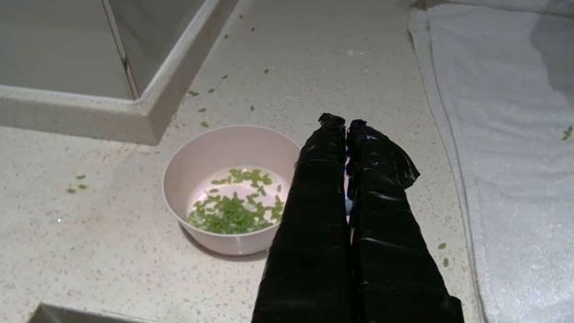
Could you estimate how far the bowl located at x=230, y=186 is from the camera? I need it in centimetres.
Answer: The camera is 40.7 cm from the bowl located at x=230, y=186.
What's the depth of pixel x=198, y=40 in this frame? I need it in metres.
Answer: It's 0.532 m away.
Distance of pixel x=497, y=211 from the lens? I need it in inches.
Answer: Its depth is about 15.1 in.
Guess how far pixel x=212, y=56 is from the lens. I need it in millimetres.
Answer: About 561 mm.
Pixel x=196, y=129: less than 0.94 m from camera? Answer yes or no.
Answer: Yes.
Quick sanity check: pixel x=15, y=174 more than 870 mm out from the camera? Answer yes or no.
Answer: No.
